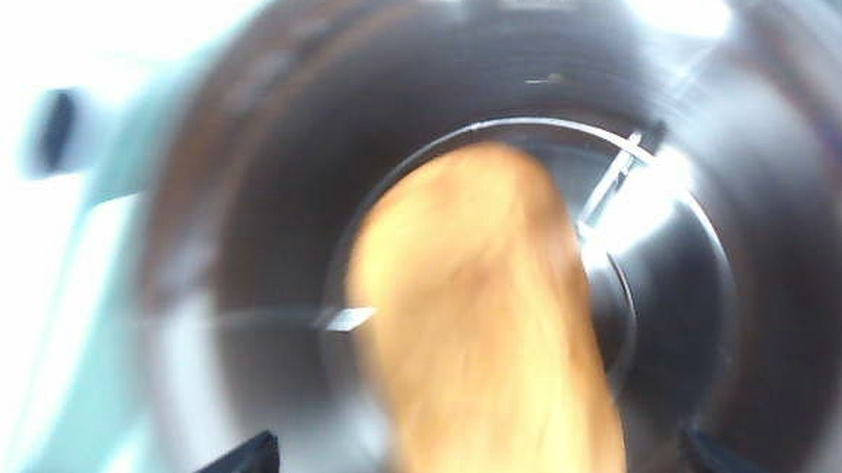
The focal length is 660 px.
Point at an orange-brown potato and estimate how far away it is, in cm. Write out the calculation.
Position in the image: (483, 365)
Edge pixels: (380, 393), (595, 341)
Apparent span = √((595 - 380)² + (393 - 341)²) = 221 px
Physical span ≈ 4.8 cm
Depth = focal length · physical span / apparent span = 660 · 4.8 / 221 = 14.3 cm
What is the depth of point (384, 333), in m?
0.143
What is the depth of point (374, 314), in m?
0.145
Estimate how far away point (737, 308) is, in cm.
20.9
